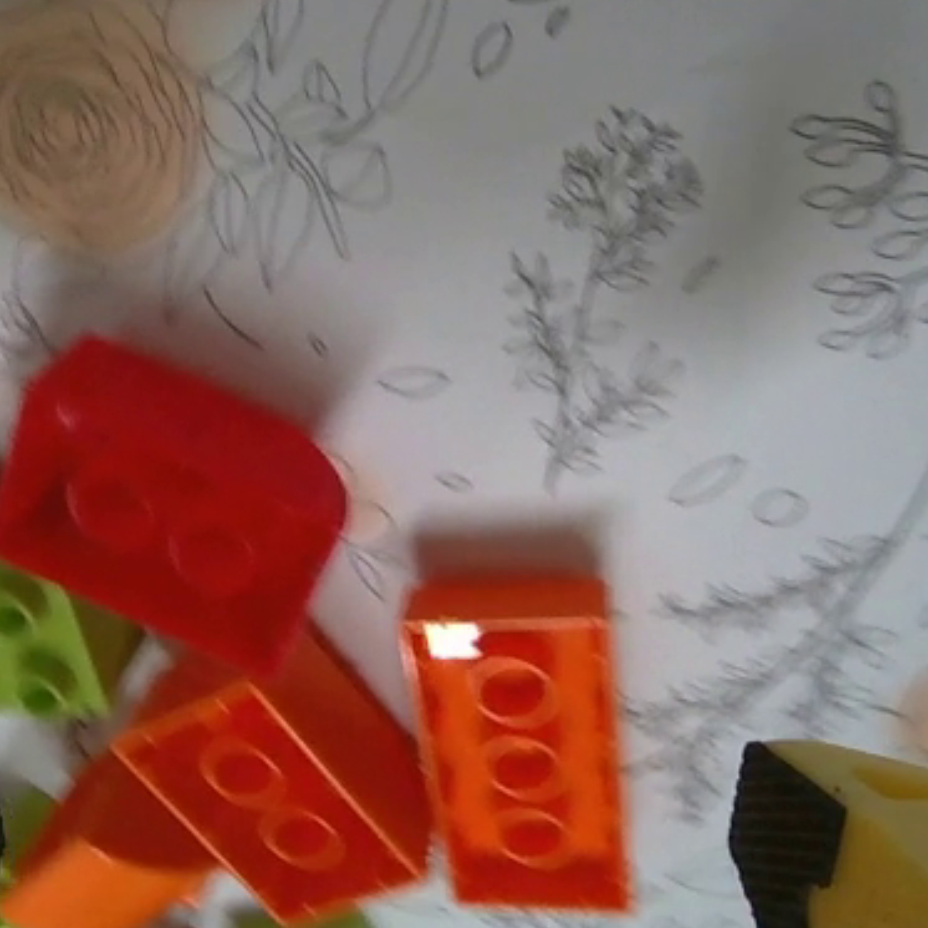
The orange lego @ column 289, row 770 is the destination. Which way should the small green brick @ column 8, row 643 be pushed: left or right? right
Direction check: does moving the small green brick @ column 8, row 643 to the small orange rectangular plastic brick @ column 506, row 655 mean going left or right in the image? right
Quick check: is the orange lego @ column 289, row 770 less than 50 mm wide? yes
Is the small orange rectangular plastic brick @ column 506, row 655 wider than what fits between fingers that open to 20 mm? yes
